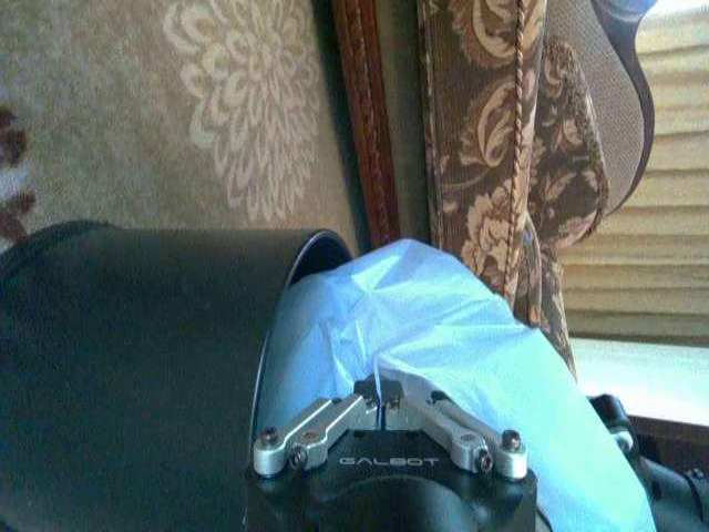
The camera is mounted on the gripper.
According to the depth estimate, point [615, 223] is 2457 millimetres from the camera.
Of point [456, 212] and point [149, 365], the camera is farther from point [456, 212].
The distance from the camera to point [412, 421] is 158 millimetres.
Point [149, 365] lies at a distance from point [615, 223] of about 2944 millimetres.
